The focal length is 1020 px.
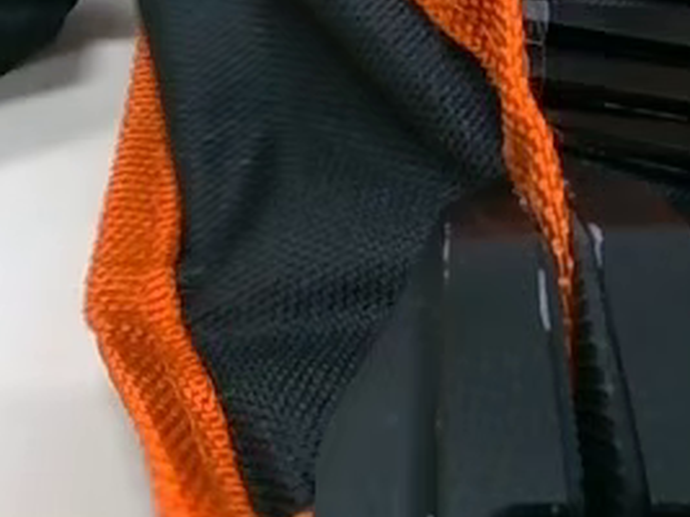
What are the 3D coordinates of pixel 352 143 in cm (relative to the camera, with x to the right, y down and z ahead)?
(0.1, -1.4, 11.8)

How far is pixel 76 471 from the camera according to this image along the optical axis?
0.109 meters

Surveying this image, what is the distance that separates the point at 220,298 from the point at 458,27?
0.130 ft

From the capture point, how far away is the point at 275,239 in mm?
117

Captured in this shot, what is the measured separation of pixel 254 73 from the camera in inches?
4.79

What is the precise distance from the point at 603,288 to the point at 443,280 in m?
0.011

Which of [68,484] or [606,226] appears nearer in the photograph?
[606,226]

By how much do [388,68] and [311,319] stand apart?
2.8 cm

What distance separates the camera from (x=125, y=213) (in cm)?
12.3

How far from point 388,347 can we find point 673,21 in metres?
0.089

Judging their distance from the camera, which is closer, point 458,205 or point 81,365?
point 458,205

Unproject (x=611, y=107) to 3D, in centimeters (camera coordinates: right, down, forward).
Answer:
(3.6, -2.0, 13.3)

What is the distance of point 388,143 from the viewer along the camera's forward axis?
11.6 cm

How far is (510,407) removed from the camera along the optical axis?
0.063 meters

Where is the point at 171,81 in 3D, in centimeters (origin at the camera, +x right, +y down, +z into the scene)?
(-2.1, -2.2, 12.5)

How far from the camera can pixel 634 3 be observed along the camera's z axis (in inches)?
5.62

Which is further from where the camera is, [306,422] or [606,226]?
[306,422]

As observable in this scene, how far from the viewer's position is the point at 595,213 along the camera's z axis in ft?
0.262

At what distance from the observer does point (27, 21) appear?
0.143 metres

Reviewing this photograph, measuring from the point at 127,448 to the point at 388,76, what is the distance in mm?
48
